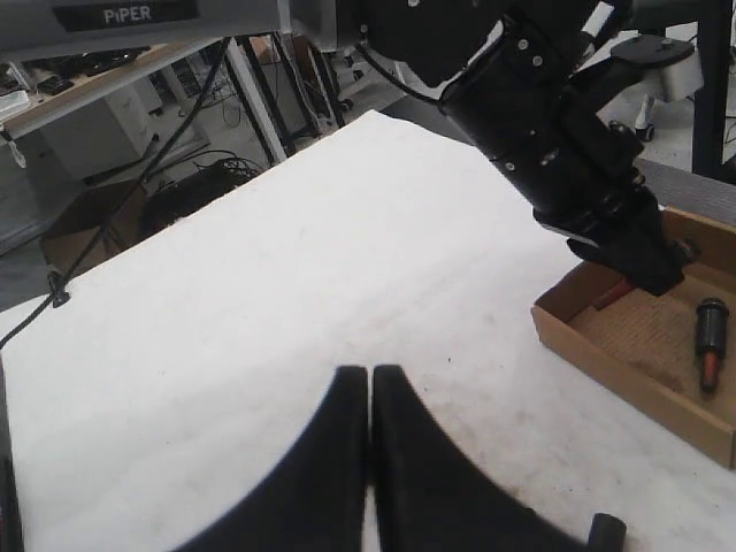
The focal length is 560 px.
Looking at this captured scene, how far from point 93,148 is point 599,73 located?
2983 millimetres

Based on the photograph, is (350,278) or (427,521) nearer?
(427,521)

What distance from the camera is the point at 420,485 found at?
74mm

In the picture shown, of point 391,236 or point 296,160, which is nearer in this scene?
point 391,236

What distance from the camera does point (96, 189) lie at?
2.265m

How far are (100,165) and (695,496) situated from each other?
3.071 m

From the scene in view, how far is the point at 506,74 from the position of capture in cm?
30.1

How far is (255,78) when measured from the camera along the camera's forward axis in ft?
6.701

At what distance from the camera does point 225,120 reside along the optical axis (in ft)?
10.107

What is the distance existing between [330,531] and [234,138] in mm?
2929

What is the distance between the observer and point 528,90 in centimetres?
30.5

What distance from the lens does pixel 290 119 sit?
2.564 m

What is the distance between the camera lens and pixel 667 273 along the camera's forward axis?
0.354m

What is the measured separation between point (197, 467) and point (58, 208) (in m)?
2.807

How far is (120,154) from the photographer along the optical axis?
2903 millimetres

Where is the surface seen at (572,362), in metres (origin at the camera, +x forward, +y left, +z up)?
(0.421, -0.151, -0.084)

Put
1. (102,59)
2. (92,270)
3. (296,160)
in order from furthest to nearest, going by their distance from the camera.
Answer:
(102,59), (296,160), (92,270)

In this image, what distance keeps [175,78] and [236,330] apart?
2.699 meters

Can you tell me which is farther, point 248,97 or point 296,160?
point 248,97

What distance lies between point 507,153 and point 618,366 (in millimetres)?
160

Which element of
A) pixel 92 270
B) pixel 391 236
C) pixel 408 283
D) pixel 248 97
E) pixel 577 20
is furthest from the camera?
pixel 248 97

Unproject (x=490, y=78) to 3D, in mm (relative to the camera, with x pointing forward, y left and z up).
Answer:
(302, -65, 91)

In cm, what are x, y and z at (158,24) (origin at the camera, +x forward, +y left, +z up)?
(27.3, 10.1, 10.8)
